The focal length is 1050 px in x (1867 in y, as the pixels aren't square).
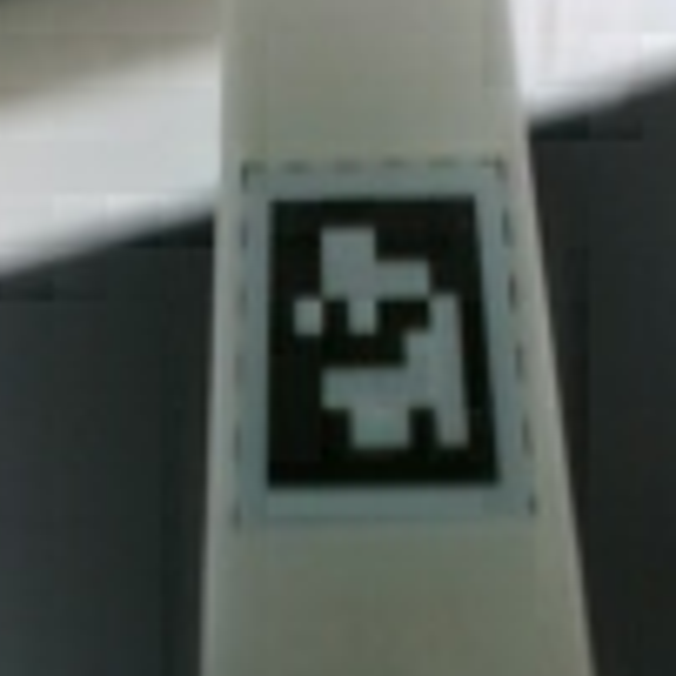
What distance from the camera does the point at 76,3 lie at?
220mm

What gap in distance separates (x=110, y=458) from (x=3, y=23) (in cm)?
9.5

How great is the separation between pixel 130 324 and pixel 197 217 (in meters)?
0.028

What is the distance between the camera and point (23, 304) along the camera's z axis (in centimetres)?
27.2

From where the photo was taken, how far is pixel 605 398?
11.67 inches

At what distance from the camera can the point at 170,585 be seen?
1.062 ft

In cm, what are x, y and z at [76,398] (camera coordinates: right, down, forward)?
(-7.1, 0.9, 28.8)

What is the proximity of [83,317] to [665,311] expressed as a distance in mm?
154

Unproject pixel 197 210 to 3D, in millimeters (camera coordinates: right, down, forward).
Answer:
(-35, -18, 262)

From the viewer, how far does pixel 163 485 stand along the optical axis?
0.304 m

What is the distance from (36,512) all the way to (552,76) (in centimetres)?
17.0

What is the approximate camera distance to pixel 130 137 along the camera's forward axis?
0.217 meters

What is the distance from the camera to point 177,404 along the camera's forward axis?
0.290 m

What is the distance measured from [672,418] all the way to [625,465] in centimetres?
1.6

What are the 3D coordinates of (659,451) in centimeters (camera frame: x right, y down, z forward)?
(9.3, 1.9, 30.7)

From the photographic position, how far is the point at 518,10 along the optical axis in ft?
0.682

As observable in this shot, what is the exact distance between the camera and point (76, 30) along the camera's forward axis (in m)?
0.218
